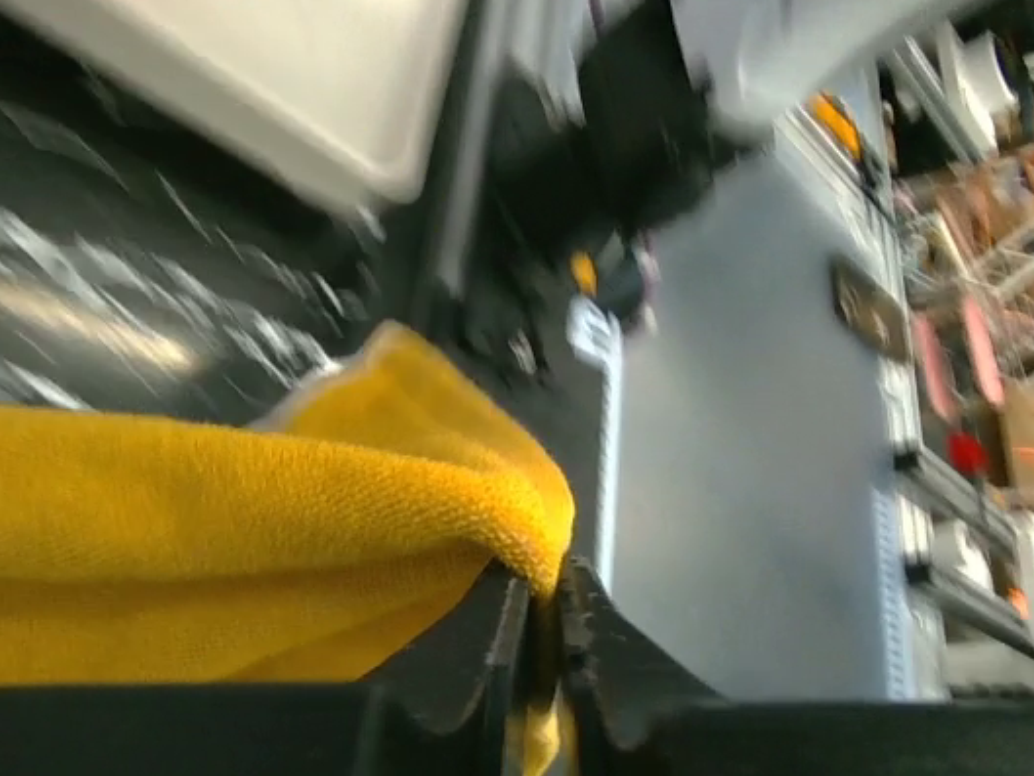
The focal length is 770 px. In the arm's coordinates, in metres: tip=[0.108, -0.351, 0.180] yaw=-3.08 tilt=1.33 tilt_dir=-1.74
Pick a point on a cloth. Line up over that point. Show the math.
Cloth: pixel (106, 546)
Where the gripper would land: (207, 652)
Error right in the picture ≈ -0.065 m
Error up in the picture ≈ 0.001 m
Picture right, in the arm's axes = (cos(yaw), sin(yaw)) = (cos(-3.08), sin(-3.08)) = (-0.998, -0.062)
Picture up, in the arm's axes = (-sin(yaw), cos(yaw)) = (0.062, -0.998)
Move = error right × picture right + error up × picture up = -0.065 × (-0.998, -0.062) + 0.001 × (0.062, -0.998) = (0.065, 0.003) m
Target = tip + move = (0.108, -0.351) + (0.065, 0.003) = (0.173, -0.348) m
Distance to move = √(0.065² + 0.003²) = 0.065 m
Lined up before moving (within 0.02 m)? 0.065 ≥ 0.02, so no
